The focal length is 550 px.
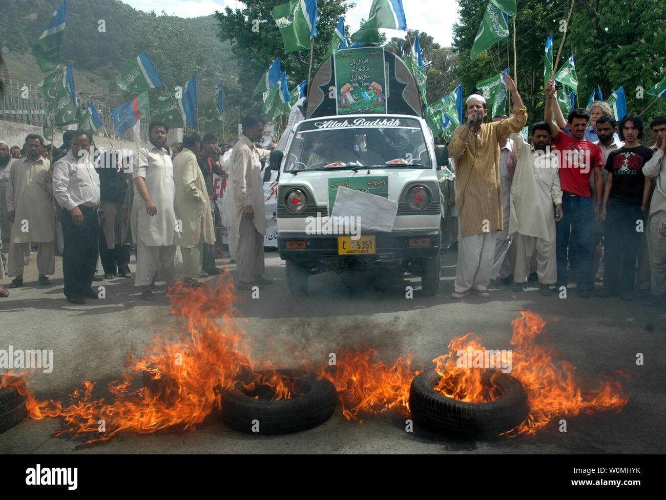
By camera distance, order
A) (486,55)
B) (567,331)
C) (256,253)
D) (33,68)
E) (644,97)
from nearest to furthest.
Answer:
(567,331) < (256,253) < (33,68) < (644,97) < (486,55)

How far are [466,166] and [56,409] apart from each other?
482 centimetres

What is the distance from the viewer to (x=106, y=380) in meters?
3.93

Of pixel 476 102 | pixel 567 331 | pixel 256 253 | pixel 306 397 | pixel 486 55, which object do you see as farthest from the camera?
pixel 486 55

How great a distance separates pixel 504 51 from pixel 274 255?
60.9 ft

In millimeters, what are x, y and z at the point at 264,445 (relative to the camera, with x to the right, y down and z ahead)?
(-366, 1040, 2914)

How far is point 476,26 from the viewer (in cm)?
2519

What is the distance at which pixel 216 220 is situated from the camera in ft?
33.4

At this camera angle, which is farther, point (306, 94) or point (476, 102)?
point (306, 94)

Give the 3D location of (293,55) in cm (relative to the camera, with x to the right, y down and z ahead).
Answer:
(-173, -846, 2389)

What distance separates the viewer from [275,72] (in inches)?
534

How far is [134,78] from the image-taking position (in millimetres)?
9672

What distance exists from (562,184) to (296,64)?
19.3m

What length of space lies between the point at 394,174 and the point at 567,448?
3.89 metres

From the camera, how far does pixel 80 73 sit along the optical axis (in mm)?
10555

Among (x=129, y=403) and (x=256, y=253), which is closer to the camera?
(x=129, y=403)

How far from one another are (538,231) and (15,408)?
553 cm

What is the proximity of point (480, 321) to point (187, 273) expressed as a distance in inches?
156

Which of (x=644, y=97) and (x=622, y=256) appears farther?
(x=644, y=97)

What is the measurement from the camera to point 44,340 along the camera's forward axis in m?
5.04

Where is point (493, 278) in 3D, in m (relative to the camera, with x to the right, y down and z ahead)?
(2.08, 0.37, 7.12)

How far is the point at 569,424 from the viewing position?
121 inches

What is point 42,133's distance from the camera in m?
15.3
